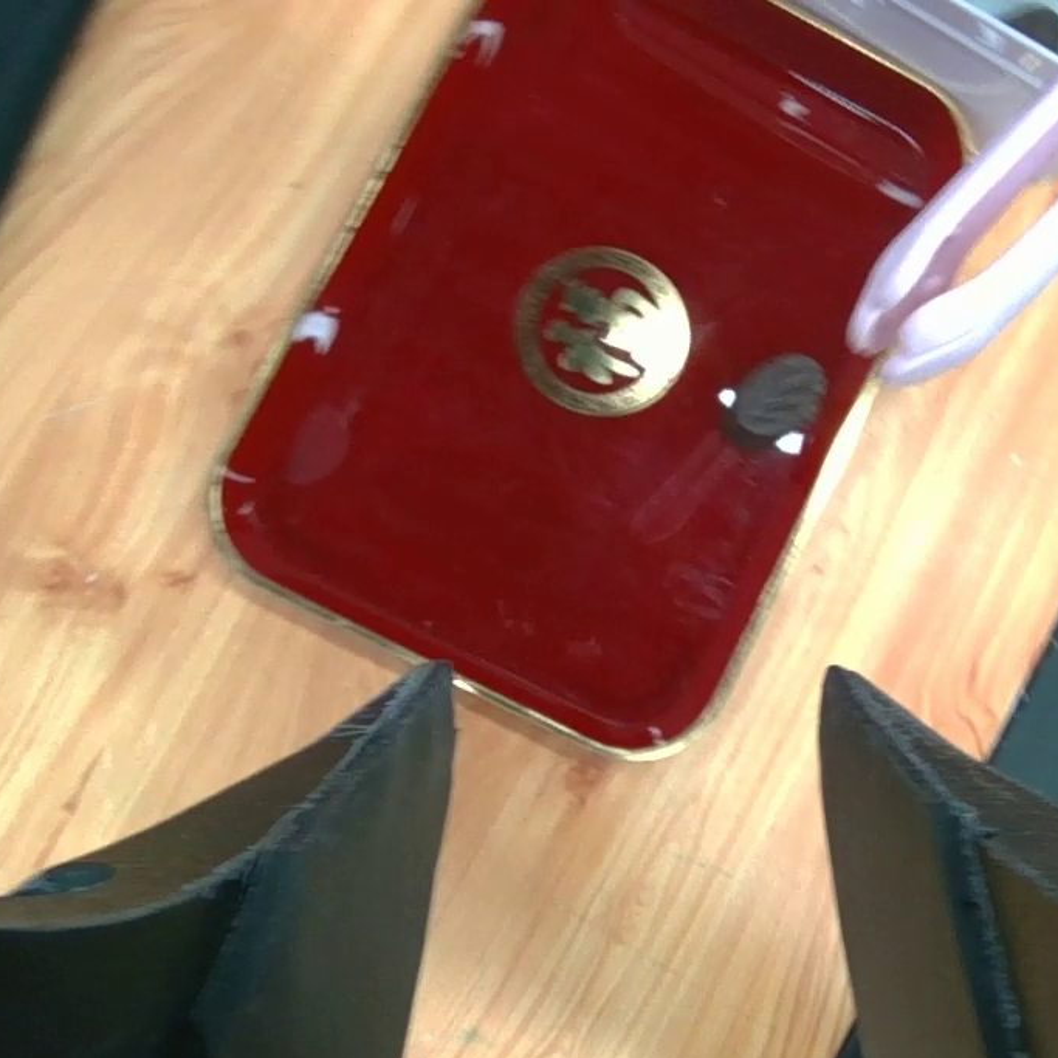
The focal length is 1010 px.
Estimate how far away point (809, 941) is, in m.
0.33
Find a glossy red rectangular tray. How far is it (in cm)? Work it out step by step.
Position in the image: (671, 160)
Opposite edges: (362, 214), (832, 449)
Size in the image = √((832 − 362)² + (449 − 214)²) = 525 px
Real size ≈ 16.8 cm
Distance = focal length × real size / size in the image = 1010 × 16.8 / 525 = 32.3 cm
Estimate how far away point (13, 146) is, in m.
0.31
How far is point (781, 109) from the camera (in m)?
0.34
